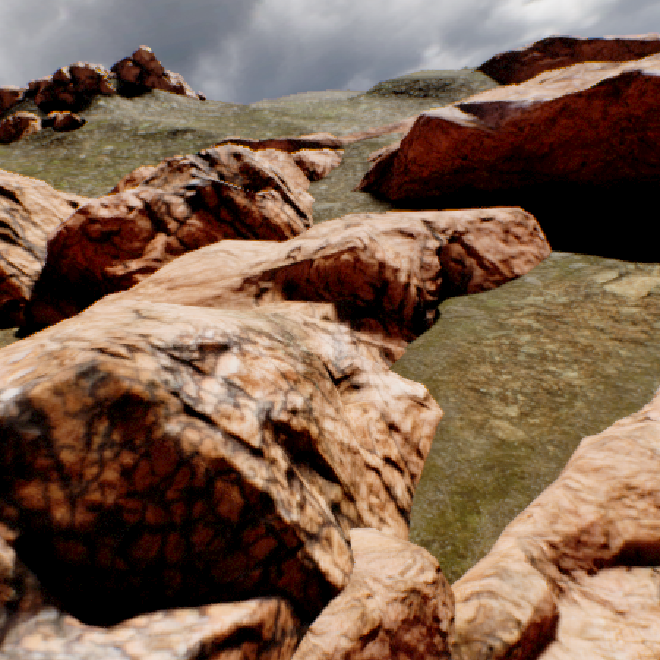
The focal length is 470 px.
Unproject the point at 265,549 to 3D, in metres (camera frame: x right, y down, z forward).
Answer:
(-1.02, 3.44, 7.16)

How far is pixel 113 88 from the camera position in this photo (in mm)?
70301

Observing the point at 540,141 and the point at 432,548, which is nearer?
the point at 432,548

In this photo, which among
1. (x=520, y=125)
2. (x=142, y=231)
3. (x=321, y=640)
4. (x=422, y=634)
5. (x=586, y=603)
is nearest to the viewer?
(x=321, y=640)

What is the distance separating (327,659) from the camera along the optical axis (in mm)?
6808

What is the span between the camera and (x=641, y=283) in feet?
69.9

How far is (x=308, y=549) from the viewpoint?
758cm

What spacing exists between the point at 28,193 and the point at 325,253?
70.1 ft

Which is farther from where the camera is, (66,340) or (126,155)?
(126,155)

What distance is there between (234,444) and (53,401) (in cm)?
295

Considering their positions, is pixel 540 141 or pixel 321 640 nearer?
pixel 321 640

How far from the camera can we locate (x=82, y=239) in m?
23.2

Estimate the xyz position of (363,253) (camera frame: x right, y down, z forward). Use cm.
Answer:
(128, -298, 1873)

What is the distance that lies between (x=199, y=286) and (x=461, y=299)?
38.1ft

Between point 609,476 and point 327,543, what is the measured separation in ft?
20.6

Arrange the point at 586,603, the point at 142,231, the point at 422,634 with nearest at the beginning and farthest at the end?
the point at 422,634, the point at 586,603, the point at 142,231

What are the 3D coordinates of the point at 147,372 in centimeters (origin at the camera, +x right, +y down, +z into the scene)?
(-315, 73, 784)

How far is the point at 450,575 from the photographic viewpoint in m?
10.6

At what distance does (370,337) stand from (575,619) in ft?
35.4

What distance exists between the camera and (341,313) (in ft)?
58.2

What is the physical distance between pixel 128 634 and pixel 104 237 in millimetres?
21574

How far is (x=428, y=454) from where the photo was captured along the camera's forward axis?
13.6m

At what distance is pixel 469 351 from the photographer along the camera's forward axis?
17631 mm
